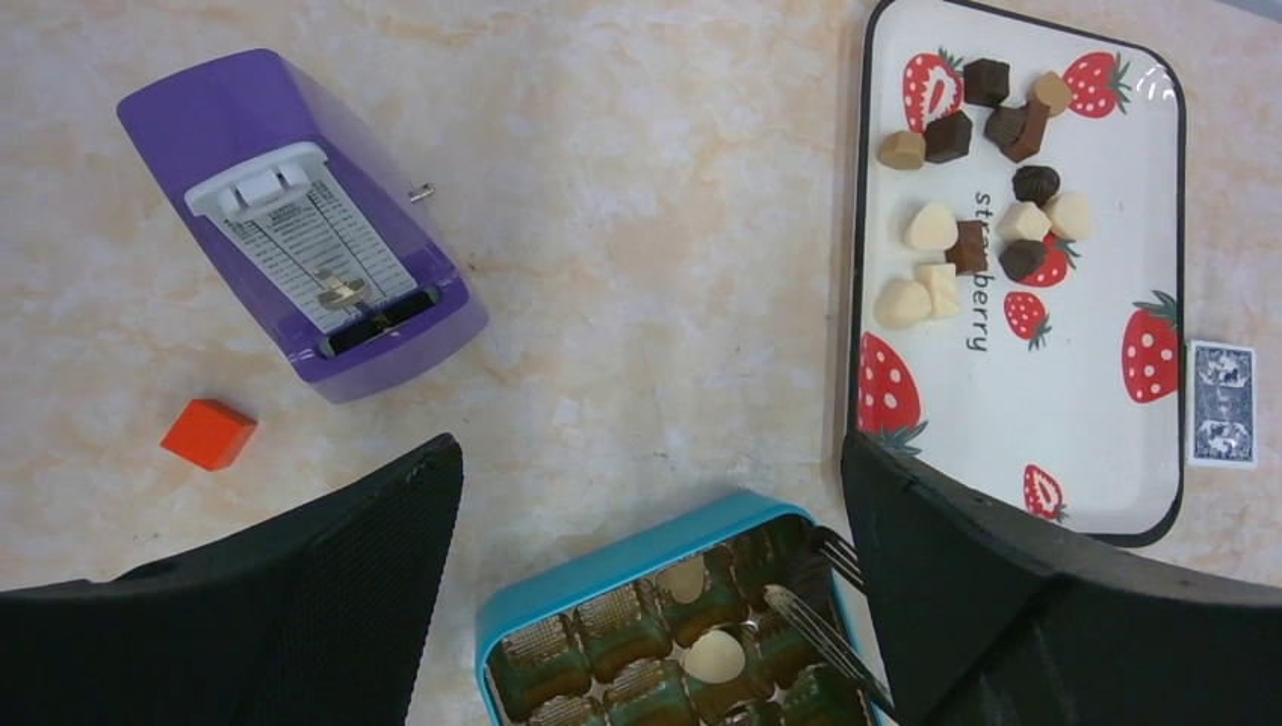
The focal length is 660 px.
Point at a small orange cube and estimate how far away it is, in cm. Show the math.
Position in the image: (206, 437)
Endpoints: (193, 462), (224, 406)
Size in pixels = √((224 - 193)² + (462 - 406)²) = 64 px
Actual size ≈ 2.8 cm
Depth = focal length × actual size / size in pixels = 660 × 2.8 / 64 = 28.9 cm
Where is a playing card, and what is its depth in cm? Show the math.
Position in the image: (1222, 363)
Endpoints: (1223, 344), (1223, 465)
Size in pixels = 465 - 344 = 121 px
Actual size ≈ 8.7 cm
Depth = focal length × actual size / size in pixels = 660 × 8.7 / 121 = 47.5 cm
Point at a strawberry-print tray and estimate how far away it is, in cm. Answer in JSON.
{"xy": [1021, 389], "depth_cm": 43.9}
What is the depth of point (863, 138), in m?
0.403
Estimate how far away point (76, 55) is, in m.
0.316
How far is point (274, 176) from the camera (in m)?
0.158
